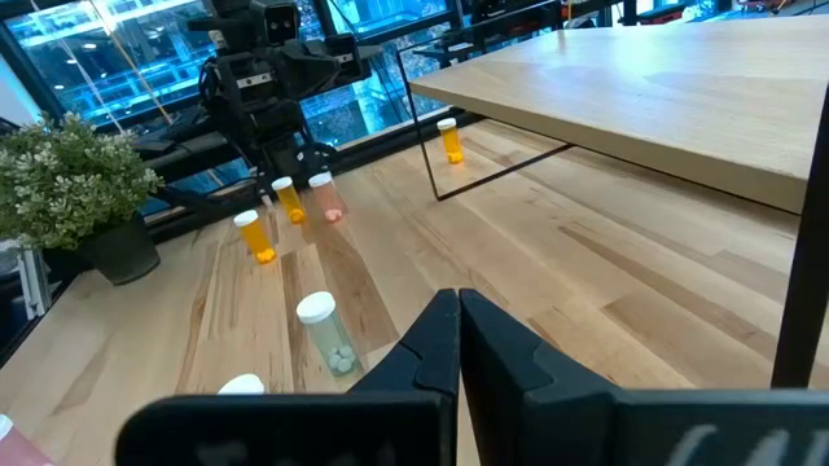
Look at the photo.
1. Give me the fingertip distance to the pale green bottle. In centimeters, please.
20.2 cm
